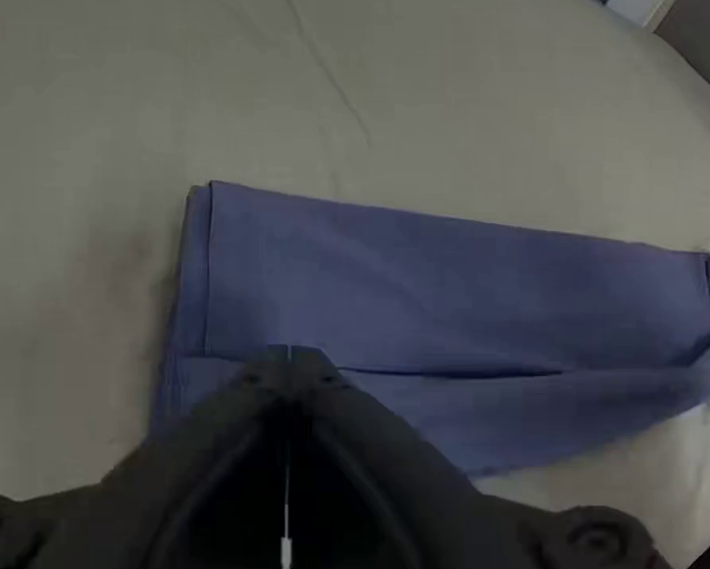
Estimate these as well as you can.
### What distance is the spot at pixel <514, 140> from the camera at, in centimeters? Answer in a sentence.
From the lens, the spot at pixel <514, 140> is about 39.1 centimeters away.

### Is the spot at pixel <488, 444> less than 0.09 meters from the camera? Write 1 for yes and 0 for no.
0

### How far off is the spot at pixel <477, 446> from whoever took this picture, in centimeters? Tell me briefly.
The spot at pixel <477, 446> sits 22.2 centimeters from the camera.

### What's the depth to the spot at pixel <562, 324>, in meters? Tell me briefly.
The depth of the spot at pixel <562, 324> is 0.274 meters.

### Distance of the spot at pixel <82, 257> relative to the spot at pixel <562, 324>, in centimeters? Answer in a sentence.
The distance of the spot at pixel <562, 324> from the spot at pixel <82, 257> is about 28.0 centimeters.

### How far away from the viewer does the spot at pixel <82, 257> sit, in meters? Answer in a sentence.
In this image, the depth of the spot at pixel <82, 257> is roughly 0.200 meters.

